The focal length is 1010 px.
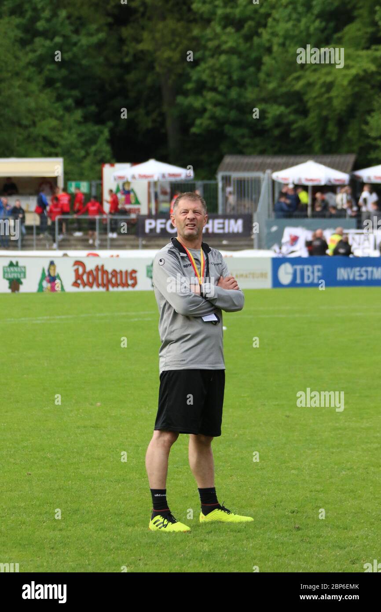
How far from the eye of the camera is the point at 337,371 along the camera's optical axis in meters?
13.8

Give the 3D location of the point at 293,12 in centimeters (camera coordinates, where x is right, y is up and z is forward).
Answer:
(500, 1420, 4912)

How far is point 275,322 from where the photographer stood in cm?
2000

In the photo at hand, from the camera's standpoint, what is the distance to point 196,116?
2190 inches

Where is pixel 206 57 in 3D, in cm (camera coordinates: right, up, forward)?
(84, 1308, 5334)

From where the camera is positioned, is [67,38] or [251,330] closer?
[251,330]

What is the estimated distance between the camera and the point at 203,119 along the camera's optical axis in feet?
177

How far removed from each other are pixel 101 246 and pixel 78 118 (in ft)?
69.0

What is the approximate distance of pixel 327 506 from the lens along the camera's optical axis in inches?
285

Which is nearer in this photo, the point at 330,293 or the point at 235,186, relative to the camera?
the point at 330,293

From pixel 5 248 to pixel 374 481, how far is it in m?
26.0

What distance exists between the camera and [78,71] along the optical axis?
184 ft

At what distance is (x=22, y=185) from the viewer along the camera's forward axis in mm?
40750

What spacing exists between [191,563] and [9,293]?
829 inches

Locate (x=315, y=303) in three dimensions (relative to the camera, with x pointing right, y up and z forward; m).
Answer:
(2.93, 0.07, 23.73)

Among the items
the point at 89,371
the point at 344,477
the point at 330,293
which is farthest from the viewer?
the point at 330,293

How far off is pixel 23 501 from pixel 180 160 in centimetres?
5095

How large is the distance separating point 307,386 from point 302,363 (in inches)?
83.9

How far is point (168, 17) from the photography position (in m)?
55.4

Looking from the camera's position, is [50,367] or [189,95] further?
[189,95]

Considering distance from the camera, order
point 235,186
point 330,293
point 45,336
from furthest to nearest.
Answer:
point 235,186, point 330,293, point 45,336

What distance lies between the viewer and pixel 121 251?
30.6m

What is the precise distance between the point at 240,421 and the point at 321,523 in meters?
3.64
